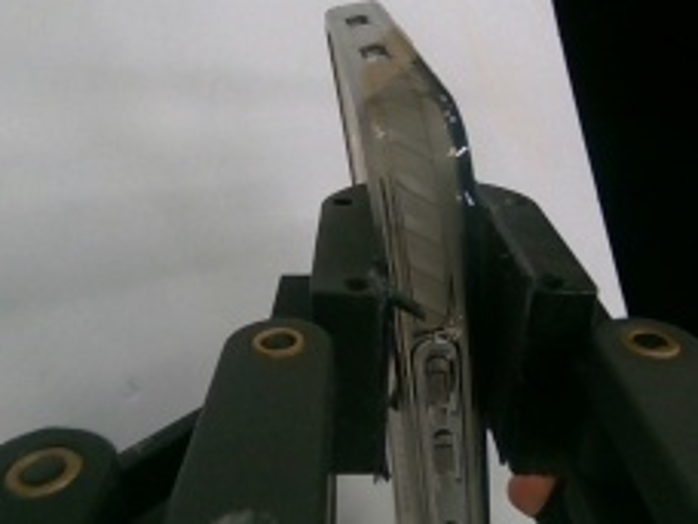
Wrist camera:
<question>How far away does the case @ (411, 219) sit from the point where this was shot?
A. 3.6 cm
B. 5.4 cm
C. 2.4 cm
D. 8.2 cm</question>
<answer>D.</answer>
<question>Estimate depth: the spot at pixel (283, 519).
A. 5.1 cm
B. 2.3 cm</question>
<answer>A.</answer>
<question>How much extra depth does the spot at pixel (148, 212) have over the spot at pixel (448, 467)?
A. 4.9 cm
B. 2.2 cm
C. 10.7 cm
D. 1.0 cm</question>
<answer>C.</answer>
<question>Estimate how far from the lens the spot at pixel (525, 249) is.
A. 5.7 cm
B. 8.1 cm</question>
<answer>B.</answer>
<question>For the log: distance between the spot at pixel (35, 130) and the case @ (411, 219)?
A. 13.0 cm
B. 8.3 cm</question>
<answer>A.</answer>
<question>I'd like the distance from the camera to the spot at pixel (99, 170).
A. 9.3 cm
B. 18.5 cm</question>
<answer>B.</answer>
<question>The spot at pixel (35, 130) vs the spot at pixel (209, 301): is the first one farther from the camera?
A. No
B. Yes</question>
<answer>A.</answer>
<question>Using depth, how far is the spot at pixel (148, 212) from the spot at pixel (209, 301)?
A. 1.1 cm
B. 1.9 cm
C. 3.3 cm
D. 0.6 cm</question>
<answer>C.</answer>
